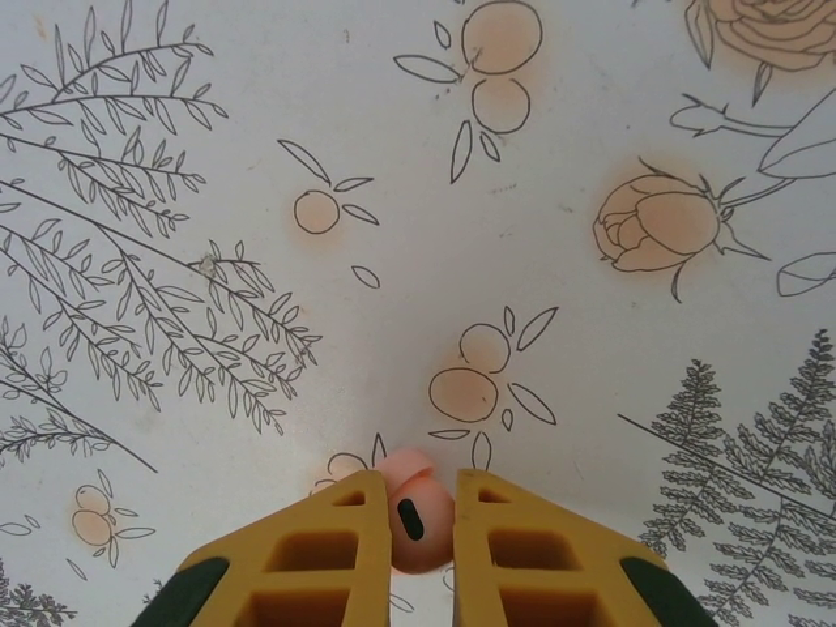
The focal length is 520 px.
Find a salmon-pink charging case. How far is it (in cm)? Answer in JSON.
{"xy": [422, 506], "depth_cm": 8.7}
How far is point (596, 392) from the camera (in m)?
0.092
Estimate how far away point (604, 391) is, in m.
0.092
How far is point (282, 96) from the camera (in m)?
0.089
